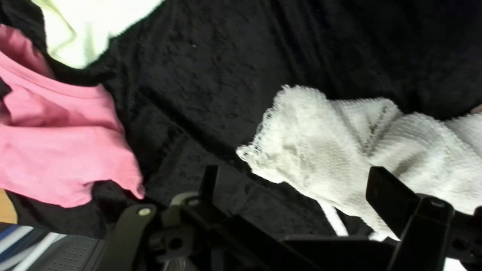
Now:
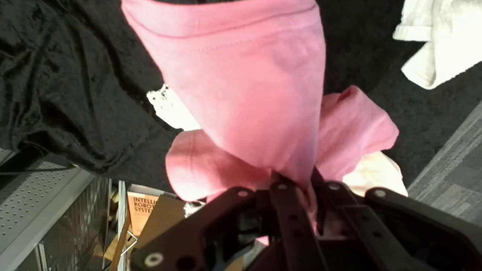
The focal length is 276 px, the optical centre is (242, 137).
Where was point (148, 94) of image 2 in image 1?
[238, 150]
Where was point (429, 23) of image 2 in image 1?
out of view
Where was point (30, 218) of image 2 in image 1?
out of view
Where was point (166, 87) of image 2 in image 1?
[258, 138]
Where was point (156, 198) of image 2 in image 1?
hidden
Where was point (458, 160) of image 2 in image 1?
out of view
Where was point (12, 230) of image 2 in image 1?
out of view
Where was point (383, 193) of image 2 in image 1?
on the gripper
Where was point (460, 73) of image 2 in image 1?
out of view
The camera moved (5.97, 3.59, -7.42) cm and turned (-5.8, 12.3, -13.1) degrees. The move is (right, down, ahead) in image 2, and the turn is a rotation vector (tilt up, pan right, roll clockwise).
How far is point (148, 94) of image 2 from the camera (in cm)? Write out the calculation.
Match in image 1: (238, 150)
Lens distortion: small
Without the rotation = (238, 150) rotated by (5.8, -12.3, 13.1) degrees = (178, 114)
Shift in x = 178 - 148 = 30 px
Pixels from centre = 178 - 242 = -64 px
Depth = (focal length · move right - pixels from centre · move ahead) / shift = (276 · 5.97 - (-64) · (-7.42)) / 30 = (1647.72 - 474.88) / 30 = 1172.84 / 30 = 39.1 cm
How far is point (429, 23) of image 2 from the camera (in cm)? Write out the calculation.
Match in image 1: out of view, so can't triangulate
Depth by eye ≈ 30.7 cm
